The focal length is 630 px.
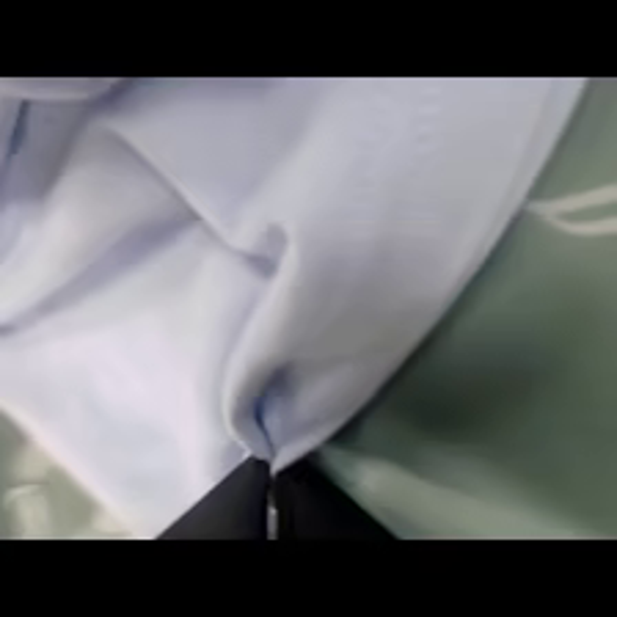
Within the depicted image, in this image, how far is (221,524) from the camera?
137mm

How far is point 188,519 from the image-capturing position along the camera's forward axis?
140 millimetres

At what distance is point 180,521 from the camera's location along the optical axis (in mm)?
138

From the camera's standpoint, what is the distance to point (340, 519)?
0.139 metres

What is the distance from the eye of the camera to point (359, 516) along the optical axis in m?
0.141

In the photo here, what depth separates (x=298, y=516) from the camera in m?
0.145

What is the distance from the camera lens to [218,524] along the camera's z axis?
0.137 m

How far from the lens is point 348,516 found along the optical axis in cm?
14.0
